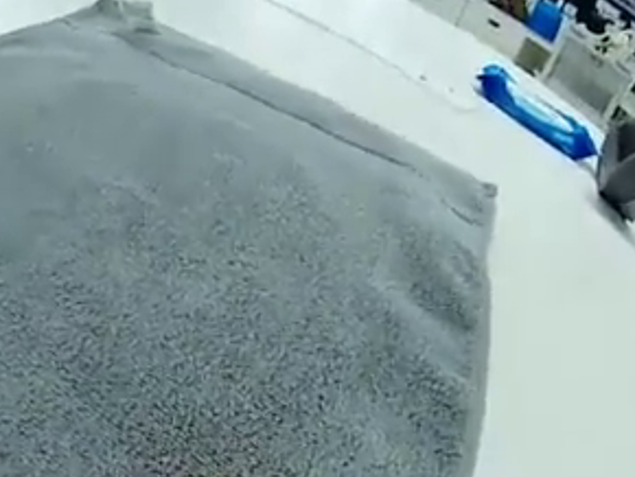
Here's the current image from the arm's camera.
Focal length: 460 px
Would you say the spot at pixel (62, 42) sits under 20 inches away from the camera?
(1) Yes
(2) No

1

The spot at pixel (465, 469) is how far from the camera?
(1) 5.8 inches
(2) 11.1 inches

1

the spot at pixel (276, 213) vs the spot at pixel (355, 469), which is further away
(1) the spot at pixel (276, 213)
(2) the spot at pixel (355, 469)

1

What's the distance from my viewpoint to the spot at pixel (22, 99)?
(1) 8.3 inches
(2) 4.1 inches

1

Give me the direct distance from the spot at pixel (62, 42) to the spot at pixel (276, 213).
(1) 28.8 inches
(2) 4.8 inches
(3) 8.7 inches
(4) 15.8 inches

3

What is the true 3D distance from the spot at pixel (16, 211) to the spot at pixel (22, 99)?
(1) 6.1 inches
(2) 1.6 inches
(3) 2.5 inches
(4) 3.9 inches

4

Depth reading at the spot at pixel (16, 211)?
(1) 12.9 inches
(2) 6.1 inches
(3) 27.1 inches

2

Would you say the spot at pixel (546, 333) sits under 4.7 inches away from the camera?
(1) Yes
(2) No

2

